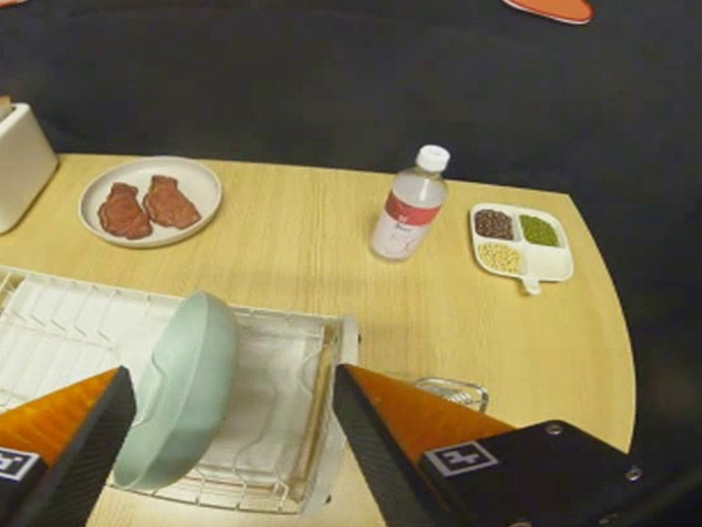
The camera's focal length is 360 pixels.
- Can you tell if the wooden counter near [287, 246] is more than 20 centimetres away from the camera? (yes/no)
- yes
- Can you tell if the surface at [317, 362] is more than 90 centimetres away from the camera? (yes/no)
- no
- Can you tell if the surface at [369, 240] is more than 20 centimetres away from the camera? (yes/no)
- yes
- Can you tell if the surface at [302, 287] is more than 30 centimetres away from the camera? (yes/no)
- yes
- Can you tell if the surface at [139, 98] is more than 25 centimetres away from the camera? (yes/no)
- yes
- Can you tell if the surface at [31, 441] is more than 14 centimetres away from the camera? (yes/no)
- no
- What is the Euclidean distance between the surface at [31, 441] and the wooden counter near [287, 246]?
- Around 40.9 centimetres, point to point.
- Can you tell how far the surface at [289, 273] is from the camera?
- About 44.1 centimetres.
